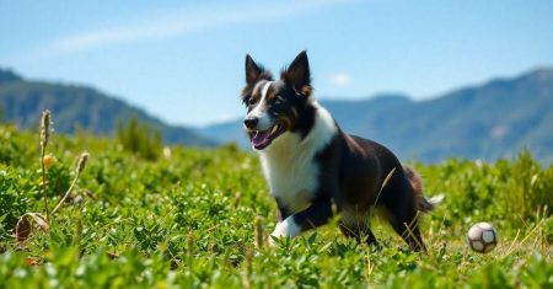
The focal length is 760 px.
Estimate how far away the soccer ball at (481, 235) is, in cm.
578.1
